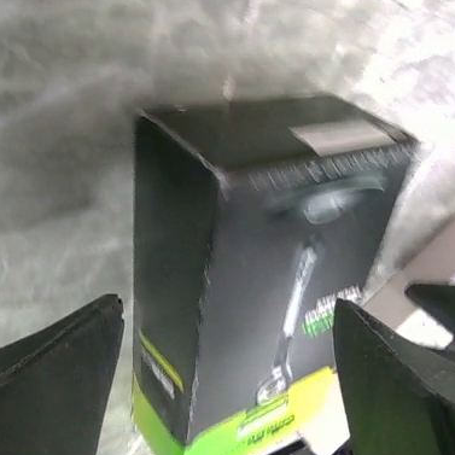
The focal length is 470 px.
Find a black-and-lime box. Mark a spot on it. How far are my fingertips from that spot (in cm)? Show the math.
Where the fingertips would meet: at (226, 307), depth ≈ 14.9 cm
Black-and-lime box: at (264, 199), depth ≈ 15.0 cm
Forward = object depth - fingertip depth = 15.0 - 14.9 = 0.1 cm
Right of the fingertips ≈ 1.2 cm
Down from the fingertips ≈ -3.4 cm
Total distance = √(forward² + right² + down²) = √(0.1² + 1.2² + (-3.4)²) = 3.6 cm
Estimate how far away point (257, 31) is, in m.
0.178
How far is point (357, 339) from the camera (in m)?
0.116
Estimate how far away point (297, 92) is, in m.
0.206
